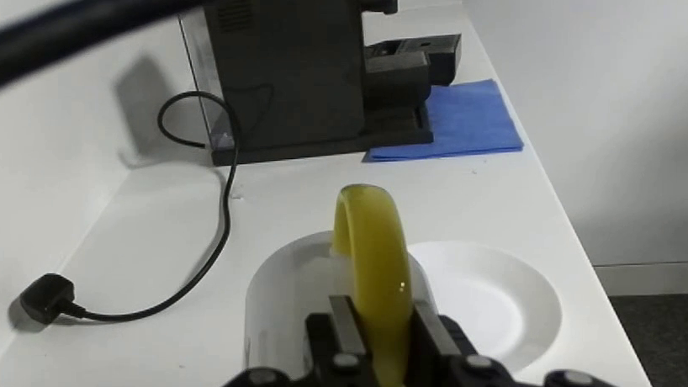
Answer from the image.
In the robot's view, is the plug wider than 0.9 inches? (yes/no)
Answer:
yes
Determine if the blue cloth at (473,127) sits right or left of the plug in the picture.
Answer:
right
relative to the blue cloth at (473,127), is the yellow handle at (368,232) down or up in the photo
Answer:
down
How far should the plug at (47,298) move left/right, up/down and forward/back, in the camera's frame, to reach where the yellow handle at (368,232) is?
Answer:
9.8 inches to the right, then 1.6 inches up, then 16.8 inches back
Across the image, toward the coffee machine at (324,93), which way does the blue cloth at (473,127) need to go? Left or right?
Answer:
left
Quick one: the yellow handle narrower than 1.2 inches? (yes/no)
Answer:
yes
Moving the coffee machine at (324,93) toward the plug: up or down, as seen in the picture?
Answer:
down
